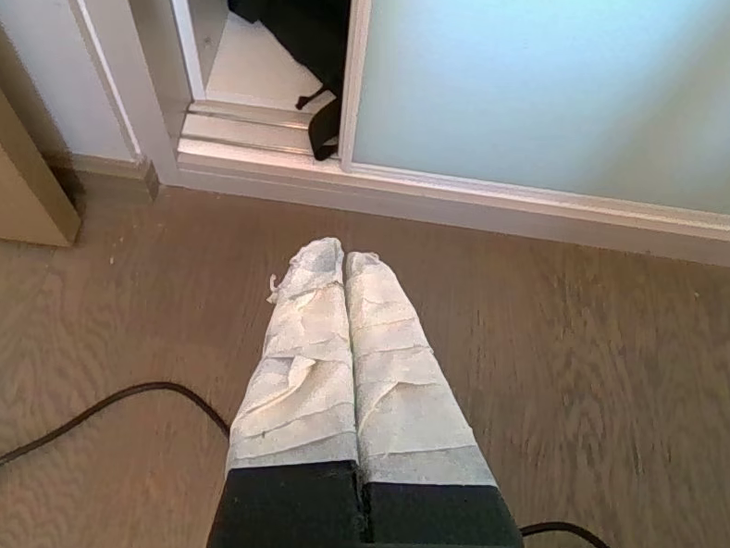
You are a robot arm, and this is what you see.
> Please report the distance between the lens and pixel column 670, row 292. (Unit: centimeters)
~85 cm
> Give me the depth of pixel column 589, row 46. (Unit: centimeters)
~59 cm
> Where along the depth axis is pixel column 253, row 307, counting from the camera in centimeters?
~78 cm
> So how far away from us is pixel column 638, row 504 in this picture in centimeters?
~73 cm
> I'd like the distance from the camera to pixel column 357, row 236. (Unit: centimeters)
~84 cm
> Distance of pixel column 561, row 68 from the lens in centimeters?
~61 cm
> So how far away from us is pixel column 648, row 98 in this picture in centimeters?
~64 cm
